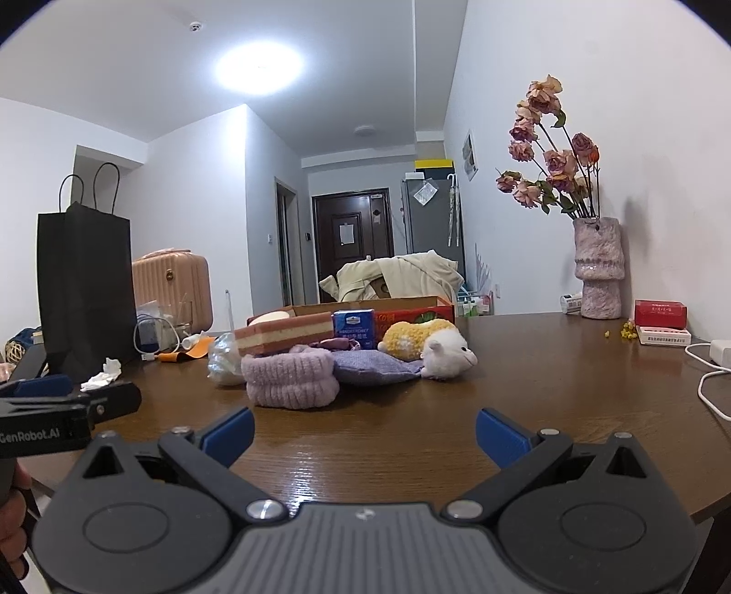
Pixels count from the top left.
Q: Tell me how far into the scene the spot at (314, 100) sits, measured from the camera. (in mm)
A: About 2905 mm from the camera.
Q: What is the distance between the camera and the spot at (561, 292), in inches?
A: Somewhere near 42.2 in.
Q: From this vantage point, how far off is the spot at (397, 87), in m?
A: 2.731 m.
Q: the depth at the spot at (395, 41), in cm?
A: That's 193.7 cm.
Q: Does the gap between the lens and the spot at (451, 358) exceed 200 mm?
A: Yes.
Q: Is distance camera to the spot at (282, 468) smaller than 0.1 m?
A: No.
